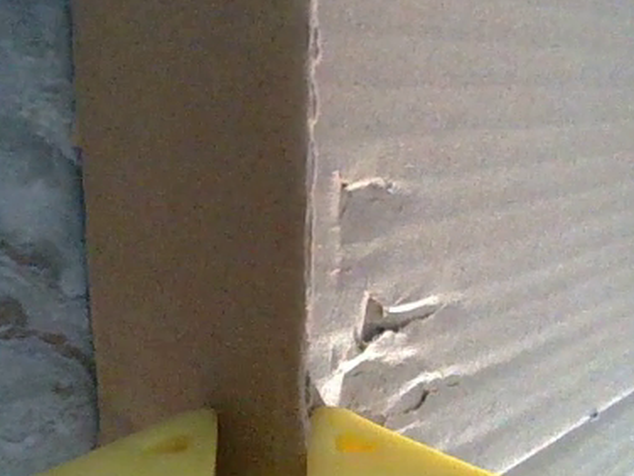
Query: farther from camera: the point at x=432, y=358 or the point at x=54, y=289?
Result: point at x=432, y=358
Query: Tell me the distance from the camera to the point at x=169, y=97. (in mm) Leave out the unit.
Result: 92
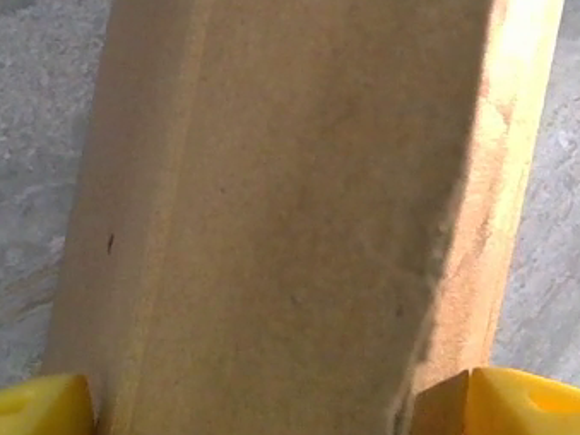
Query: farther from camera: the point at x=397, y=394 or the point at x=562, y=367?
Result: point at x=562, y=367
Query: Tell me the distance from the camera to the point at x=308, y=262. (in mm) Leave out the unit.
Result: 80
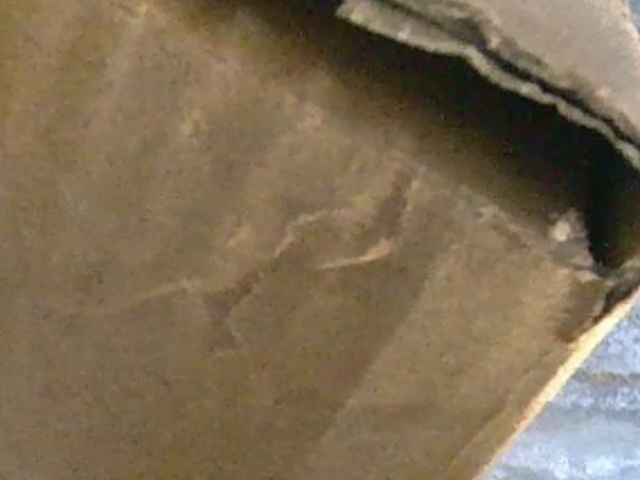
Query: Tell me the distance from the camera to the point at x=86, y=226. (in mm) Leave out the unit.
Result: 70
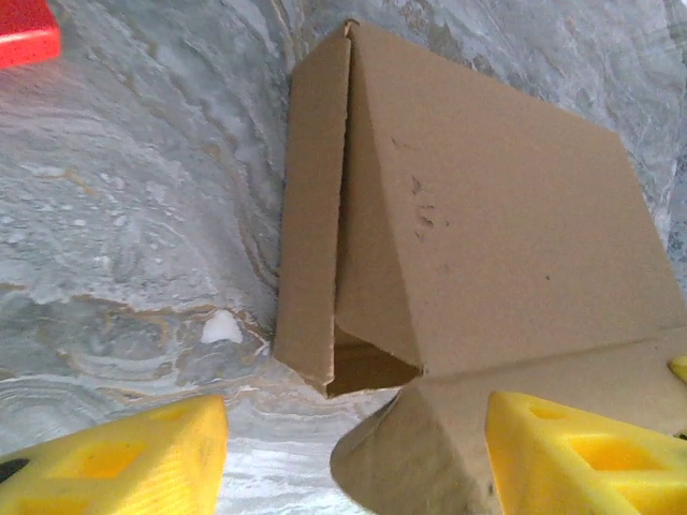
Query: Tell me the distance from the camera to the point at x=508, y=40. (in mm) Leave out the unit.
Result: 336
